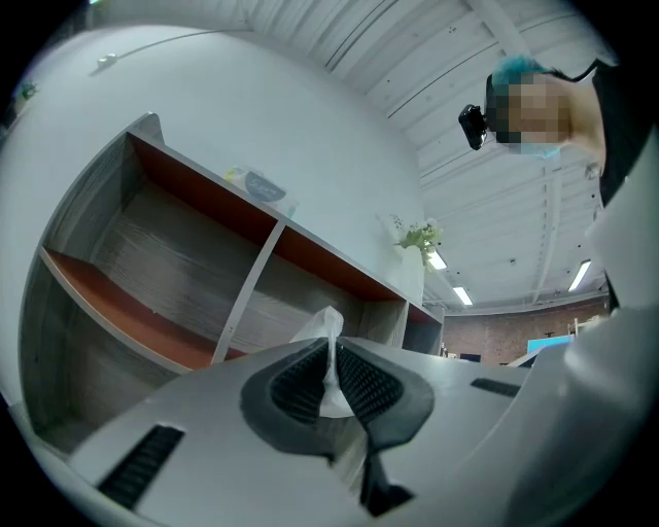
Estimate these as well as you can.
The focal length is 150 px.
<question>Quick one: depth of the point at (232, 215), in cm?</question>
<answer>approximately 21.5 centimetres</answer>
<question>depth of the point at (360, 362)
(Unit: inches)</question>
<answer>approximately 2.9 inches</answer>
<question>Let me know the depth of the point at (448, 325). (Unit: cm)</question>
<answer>approximately 420.1 centimetres</answer>
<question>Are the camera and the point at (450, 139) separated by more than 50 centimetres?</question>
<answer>yes</answer>
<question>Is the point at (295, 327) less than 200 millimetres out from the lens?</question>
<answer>no</answer>
